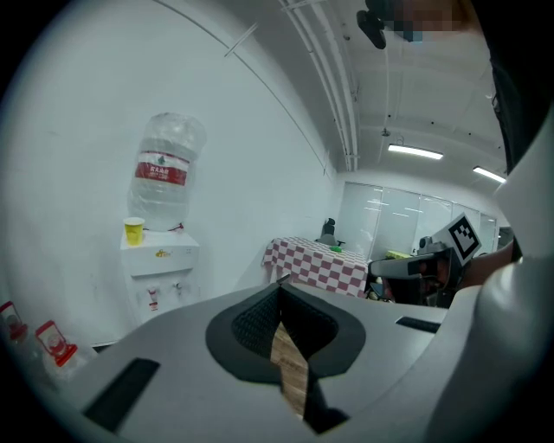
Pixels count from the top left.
Find the distance between the dispenser and the camera.
1.2 ft

